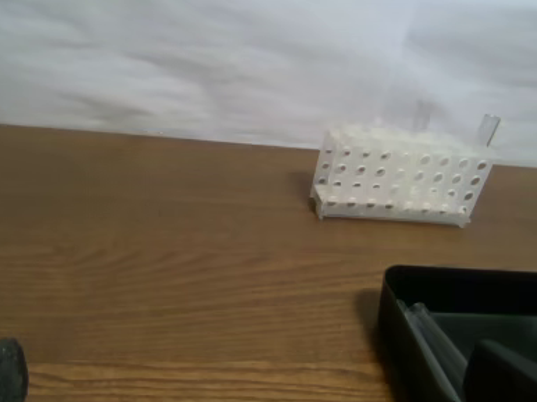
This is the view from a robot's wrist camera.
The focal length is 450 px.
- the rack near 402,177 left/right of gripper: right
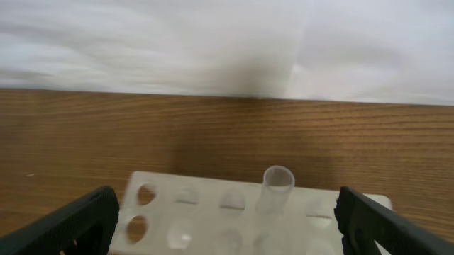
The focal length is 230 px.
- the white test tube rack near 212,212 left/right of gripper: left
